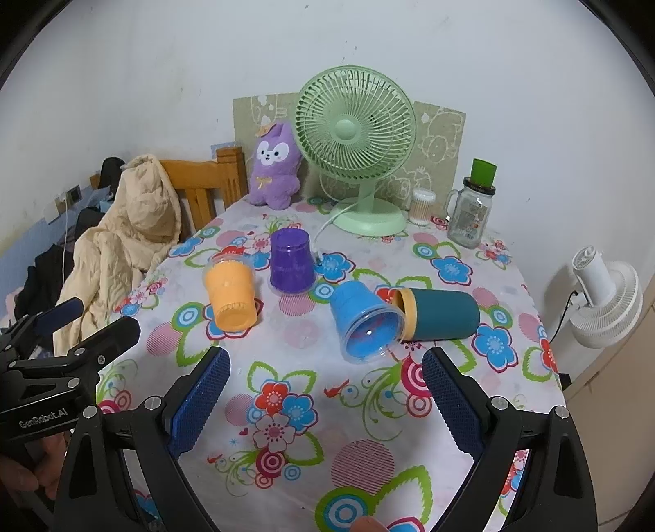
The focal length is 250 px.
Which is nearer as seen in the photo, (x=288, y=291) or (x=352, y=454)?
(x=352, y=454)

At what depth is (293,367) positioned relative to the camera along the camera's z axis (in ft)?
0.902

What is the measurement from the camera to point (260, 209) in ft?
1.980

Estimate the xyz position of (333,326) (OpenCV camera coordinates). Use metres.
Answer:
(0.011, 0.060, 0.323)

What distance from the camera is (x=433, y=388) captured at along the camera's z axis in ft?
0.324

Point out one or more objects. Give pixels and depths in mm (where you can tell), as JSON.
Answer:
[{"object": "orange cup", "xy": [231, 295], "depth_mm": 286}, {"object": "blue cup", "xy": [364, 321]}, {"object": "white fan", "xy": [606, 295]}, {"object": "green desk fan", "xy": [355, 135], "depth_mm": 351}, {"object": "purple cup", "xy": [292, 261], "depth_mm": 333}, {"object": "cotton swab box", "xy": [423, 207], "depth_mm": 528}]

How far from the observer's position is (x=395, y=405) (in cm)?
23.6

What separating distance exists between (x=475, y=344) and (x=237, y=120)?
757mm

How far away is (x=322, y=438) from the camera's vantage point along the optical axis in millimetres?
210

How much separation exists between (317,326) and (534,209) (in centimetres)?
65.9

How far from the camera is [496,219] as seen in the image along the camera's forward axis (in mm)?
555

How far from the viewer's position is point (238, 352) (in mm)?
286

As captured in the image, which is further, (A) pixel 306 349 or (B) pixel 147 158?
(B) pixel 147 158

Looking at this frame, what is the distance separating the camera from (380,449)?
20.0 centimetres

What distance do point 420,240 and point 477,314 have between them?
25.7 centimetres

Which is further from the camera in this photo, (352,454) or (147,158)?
(147,158)

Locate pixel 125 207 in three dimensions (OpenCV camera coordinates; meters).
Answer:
(-0.628, -0.227, 0.582)

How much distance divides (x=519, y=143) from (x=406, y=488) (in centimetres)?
71.2
